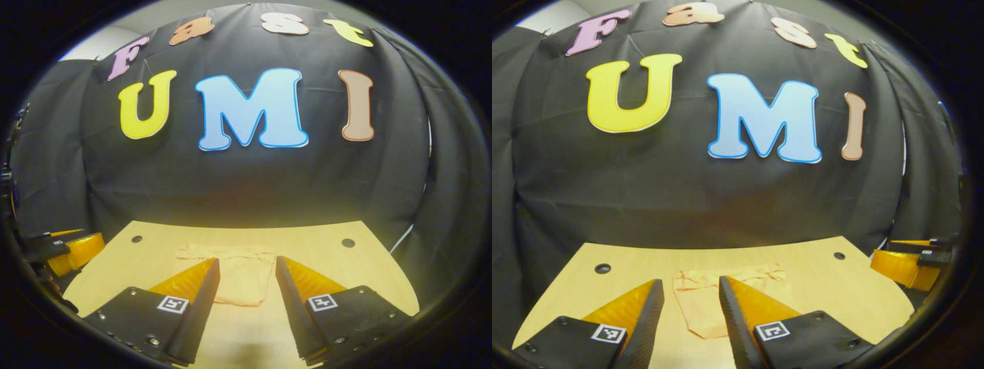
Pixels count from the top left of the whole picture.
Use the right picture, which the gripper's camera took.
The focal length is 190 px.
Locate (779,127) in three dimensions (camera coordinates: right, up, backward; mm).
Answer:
(153, 227, -623)

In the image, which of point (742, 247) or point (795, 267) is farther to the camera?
point (742, 247)

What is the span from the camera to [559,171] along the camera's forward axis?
45.8cm

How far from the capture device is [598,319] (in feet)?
0.18

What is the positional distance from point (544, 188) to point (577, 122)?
0.35 meters

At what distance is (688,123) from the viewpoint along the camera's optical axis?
0.56 m

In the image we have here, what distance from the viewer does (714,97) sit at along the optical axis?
1.840 feet

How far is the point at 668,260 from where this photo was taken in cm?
56.1

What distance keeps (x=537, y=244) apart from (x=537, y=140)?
1.947 ft

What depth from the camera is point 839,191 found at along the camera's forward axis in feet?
2.48

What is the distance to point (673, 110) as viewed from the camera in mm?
536

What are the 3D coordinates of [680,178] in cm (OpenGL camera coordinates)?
(-18.3, 2.4, -58.2)

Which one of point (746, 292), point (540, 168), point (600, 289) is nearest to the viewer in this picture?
point (746, 292)

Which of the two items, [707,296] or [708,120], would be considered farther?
[708,120]

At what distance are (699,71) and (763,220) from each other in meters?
0.66

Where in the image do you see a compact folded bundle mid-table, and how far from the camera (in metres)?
(830,286), 0.475 metres

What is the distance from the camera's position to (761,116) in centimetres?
60.3

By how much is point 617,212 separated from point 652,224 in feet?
0.44
